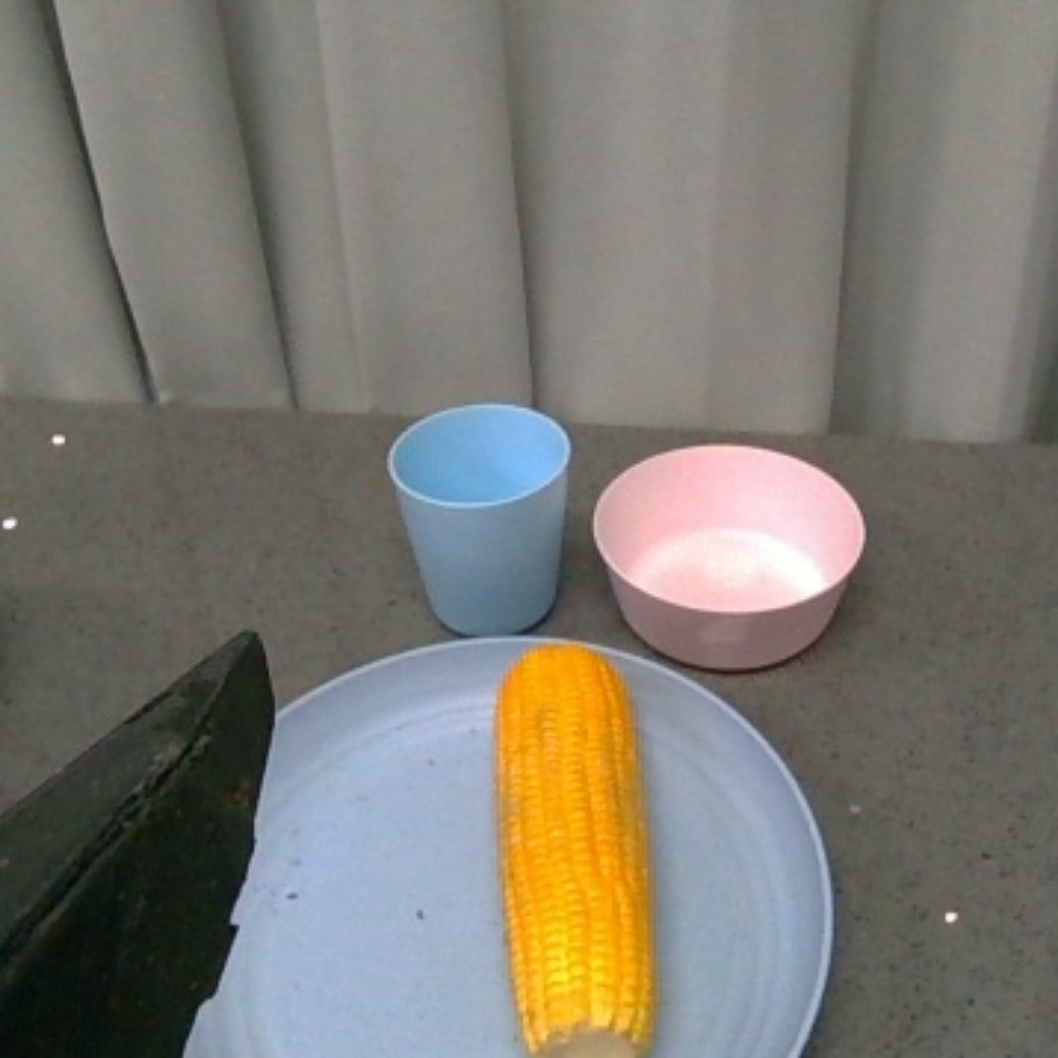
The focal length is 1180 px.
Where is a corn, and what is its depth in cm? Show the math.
Location: (568, 799)
Endpoints: (504, 871), (648, 859)
Span in pixels = sqrt((648 - 504)^2 + (871 - 859)^2) = 144 px
Actual span: about 4.7 cm
Distance from the camera = focal length * actual span / span in pixels = 1180 * 4.7 / 144 = 38.5 cm
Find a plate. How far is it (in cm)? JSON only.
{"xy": [367, 973], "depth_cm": 38.5}
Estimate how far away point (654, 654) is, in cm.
52.0
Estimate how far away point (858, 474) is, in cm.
64.3
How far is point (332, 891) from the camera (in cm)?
41.1
